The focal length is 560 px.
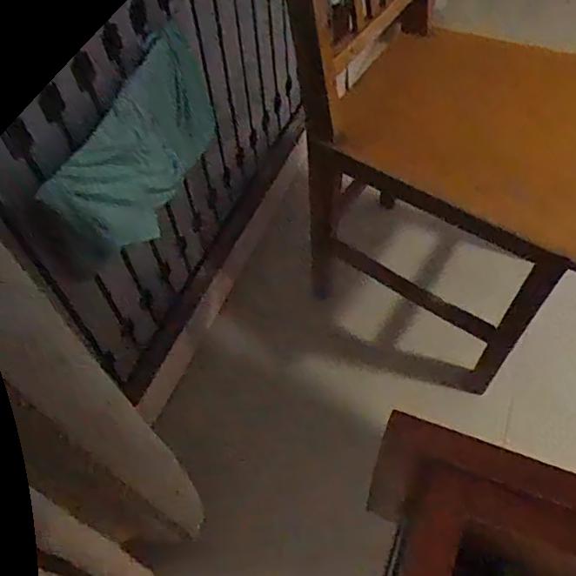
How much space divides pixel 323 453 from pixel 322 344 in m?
0.289

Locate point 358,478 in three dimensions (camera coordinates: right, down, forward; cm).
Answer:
(13.5, 36.3, 106.2)

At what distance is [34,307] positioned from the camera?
0.734 m

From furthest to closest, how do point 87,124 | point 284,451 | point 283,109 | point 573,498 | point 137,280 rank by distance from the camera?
point 283,109
point 284,451
point 137,280
point 87,124
point 573,498

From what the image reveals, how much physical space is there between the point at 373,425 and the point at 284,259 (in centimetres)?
42.4

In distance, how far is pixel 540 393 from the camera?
0.839 metres

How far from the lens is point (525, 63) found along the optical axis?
0.795 meters

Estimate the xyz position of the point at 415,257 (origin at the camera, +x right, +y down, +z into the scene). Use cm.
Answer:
(26.7, -6.3, 116.5)

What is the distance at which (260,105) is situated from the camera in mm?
1531

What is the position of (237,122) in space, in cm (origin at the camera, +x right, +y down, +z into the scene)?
(-11.5, -37.6, 126.2)

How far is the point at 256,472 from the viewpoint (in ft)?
3.435

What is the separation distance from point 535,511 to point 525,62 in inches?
28.43

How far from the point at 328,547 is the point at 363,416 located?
0.794 feet

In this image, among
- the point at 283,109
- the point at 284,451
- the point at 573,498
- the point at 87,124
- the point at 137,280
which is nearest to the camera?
the point at 573,498

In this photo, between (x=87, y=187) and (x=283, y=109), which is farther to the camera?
(x=283, y=109)

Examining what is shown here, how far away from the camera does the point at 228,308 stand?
114.2 centimetres

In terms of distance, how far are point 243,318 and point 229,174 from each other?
0.997ft

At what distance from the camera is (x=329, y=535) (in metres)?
1.016

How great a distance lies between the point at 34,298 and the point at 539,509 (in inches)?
25.66

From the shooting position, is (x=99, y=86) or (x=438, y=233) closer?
(x=99, y=86)

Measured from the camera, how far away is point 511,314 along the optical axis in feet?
2.672

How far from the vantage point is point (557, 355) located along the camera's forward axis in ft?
2.547

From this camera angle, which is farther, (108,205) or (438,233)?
(438,233)
